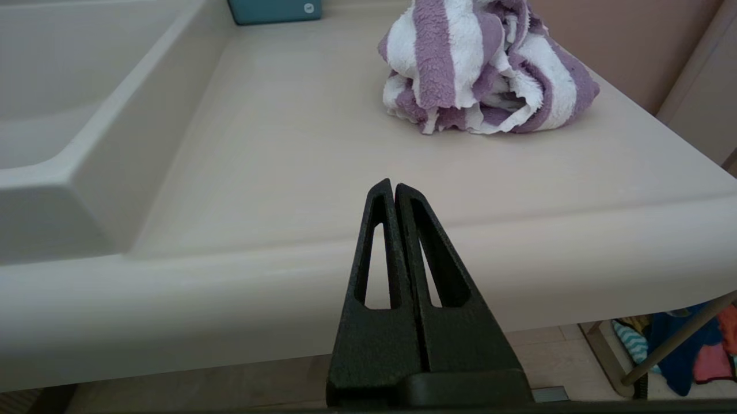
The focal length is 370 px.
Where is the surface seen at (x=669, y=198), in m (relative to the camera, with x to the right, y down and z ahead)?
(0.175, -0.006, 0.214)

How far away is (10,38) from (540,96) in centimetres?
53.6

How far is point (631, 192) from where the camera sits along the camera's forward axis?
21.9cm

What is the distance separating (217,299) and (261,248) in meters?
0.03

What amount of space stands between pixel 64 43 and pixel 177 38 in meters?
0.21

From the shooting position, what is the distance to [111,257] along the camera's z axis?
7.65 inches

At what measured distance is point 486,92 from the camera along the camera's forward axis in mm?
242

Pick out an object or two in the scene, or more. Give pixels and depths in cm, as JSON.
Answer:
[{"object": "purple-and-white striped towel", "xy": [483, 71], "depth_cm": 24.4}]

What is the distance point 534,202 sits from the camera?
0.22 meters

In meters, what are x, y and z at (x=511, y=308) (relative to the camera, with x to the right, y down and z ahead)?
(0.077, 0.055, 0.203)

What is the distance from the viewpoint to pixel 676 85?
0.53 m

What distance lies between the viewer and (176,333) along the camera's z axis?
0.19 meters

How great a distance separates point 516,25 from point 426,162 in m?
0.12

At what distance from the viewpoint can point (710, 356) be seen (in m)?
0.90

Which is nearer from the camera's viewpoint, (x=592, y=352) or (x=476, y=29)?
(x=476, y=29)

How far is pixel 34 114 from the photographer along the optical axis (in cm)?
42.6

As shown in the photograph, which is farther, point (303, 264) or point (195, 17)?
point (195, 17)
